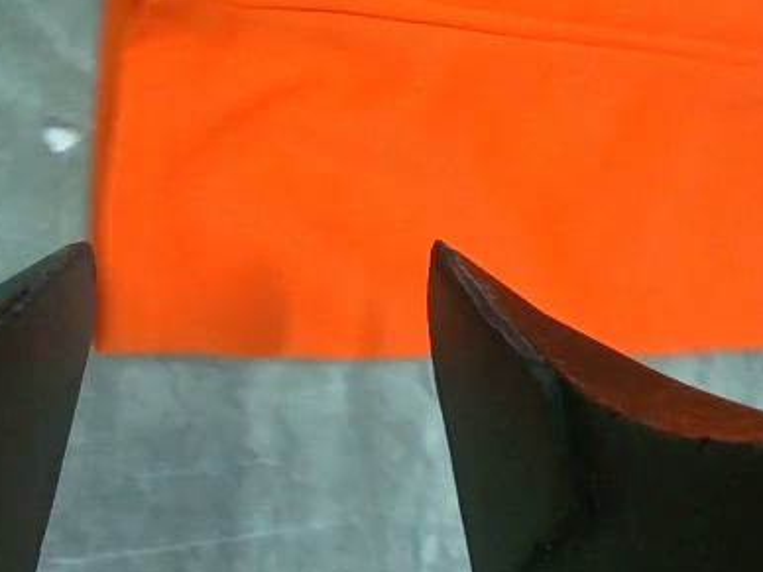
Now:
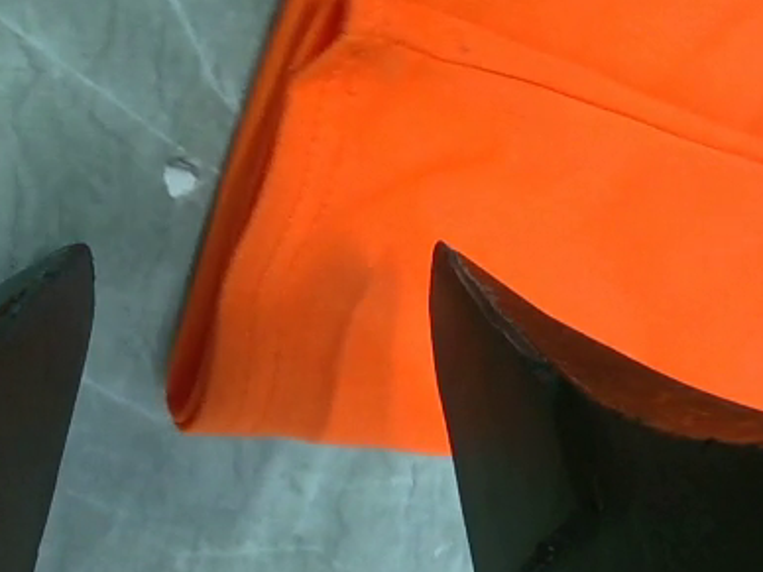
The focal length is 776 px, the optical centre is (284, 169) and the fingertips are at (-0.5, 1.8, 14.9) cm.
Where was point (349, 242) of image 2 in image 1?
[211, 174]
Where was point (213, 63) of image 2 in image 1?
[66, 38]
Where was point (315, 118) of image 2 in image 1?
[146, 73]
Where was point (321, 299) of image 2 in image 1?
[201, 228]
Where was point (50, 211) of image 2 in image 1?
out of view
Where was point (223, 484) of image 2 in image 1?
[165, 405]
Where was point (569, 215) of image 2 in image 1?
[411, 120]
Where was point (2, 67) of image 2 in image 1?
out of view
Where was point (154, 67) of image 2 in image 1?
[17, 50]
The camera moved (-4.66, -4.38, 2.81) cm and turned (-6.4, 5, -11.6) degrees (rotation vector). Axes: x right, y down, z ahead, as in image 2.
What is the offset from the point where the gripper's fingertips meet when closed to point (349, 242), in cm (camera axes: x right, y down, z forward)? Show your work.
In image 1: (211, 174)
Lens distortion: small
Corrected for the turn = (211, 174) rotated by (6.4, -5, 11.6) degrees = (151, 65)
Disparity in x = 151 - 349 = -198 px
Pixels from centre = 151 - 284 = -133 px
Depth = (focal length × move right - pixels from centre × move ahead) / disparity = (776 × (-4.66) - (-133) × 2.81) / (-198) = (-3616.16 - (-373.73)) / (-198) = -3242.43 / (-198) = 16.4 cm
Right of the camera = (x - centre x) × depth / focal length = (349 - 284) × 16.4 / 776 = 1.4 cm
Down from the camera = (y - centre y) × depth / focal length = (242 - 169) × 16.4 / 776 = 1.5 cm
Offset = (right, down, depth) - fingertips = (1.4, 1.5, 16.4) - (-0.5, 1.8, 14.9) = (1.9, -0.3, 1.5) cm
Between the fingers? maybe
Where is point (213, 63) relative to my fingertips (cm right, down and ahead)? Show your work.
In image 1: (66, 38)
Lens distortion: small
Corrected for the turn = (66, 38) rotated by (6.4, -5, 11.6) degrees = (26, -109)
Disparity in x = 26 - 213 = -187 px
Pixels from centre = 26 - 284 = -258 px
Depth = (focal length × move right - pixels from centre × move ahead) / disparity = (776 × (-4.66) - (-258) × 2.81) / (-187) = (-3616.16 - (-724.98)) / (-187) = -2891.18 / (-187) = 15.5 cm
Right of the camera = (x - centre x) × depth / focal length = (213 - 284) × 15.5 / 776 = -1.4 cm
Down from the camera = (y - centre y) × depth / focal length = (63 - 169) × 15.5 / 776 = -2.1 cm
Offset = (right, down, depth) - fingertips = (-1.4, -2.1, 15.5) - (-0.5, 1.8, 14.9) = (-0.9, -3.9, 0.6) cm
Between the fingers? no
